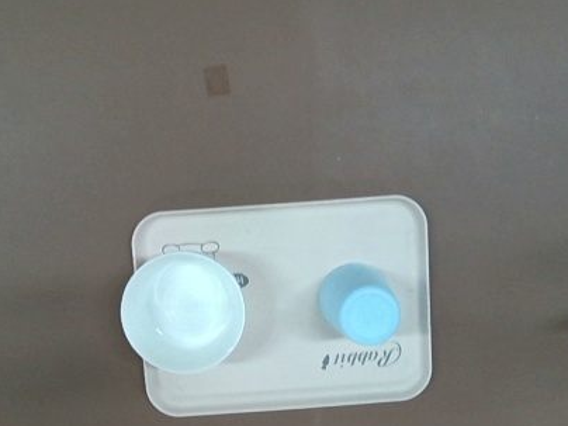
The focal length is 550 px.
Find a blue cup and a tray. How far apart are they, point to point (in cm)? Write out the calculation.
Blue cup: at (360, 307), depth ≈ 46.9 cm
Tray: at (291, 363), depth ≈ 58.4 cm
Offset in the image plane ≈ 8.8 cm
Depth offset = 58.4 - 46.9 = 11.5 cm
Straight-line distance = sqrt(offset in the image plane^2 + depth offset^2) = sqrt(8.8^2 + 11.5^2) = 14.5 cm
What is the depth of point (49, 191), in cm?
56.3
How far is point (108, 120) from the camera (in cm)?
55.4
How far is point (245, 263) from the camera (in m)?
0.571
